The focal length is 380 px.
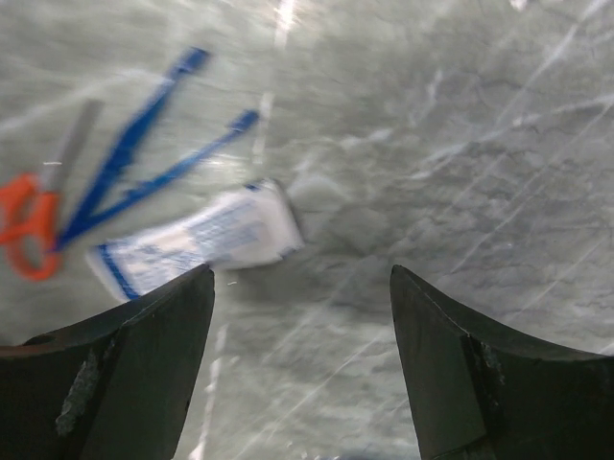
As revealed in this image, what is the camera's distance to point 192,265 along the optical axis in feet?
0.523

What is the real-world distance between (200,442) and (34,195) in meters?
0.151

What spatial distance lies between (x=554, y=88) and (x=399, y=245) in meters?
0.074

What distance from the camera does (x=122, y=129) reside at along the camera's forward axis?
0.141 meters

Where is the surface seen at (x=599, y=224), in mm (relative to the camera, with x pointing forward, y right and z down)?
(136, 104, -1)

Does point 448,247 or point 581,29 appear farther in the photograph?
point 448,247

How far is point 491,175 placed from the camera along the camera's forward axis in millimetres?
133

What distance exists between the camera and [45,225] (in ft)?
0.518

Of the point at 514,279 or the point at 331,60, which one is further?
the point at 514,279

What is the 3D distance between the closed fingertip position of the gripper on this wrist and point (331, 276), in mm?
14

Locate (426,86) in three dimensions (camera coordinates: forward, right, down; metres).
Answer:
(0.125, 0.037, -0.047)

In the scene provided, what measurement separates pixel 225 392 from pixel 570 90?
19.2 centimetres

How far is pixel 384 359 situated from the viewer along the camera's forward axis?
170 millimetres

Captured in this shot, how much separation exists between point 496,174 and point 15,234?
0.652 feet

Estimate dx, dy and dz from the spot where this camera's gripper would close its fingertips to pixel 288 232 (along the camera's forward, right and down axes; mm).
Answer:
(1, -5, -17)

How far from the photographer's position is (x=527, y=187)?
134 mm

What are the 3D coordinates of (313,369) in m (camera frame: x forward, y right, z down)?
(0.177, 0.000, 0.066)

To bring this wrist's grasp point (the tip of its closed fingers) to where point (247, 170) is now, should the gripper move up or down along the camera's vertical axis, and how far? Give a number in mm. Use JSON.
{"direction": "up", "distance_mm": 40}

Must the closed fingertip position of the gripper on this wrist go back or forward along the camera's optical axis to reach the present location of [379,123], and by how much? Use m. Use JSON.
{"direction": "back", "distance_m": 0.018}

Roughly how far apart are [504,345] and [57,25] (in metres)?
0.167

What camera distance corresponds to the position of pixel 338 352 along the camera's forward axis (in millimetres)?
171

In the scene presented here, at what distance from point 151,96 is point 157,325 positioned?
0.278 ft

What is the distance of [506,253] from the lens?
0.473 feet

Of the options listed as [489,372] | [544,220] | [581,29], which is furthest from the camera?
[544,220]

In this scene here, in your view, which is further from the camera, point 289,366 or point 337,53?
point 289,366

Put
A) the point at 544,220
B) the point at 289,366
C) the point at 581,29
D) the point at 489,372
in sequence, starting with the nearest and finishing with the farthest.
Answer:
the point at 489,372
the point at 581,29
the point at 544,220
the point at 289,366

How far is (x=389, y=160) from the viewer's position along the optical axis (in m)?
0.135
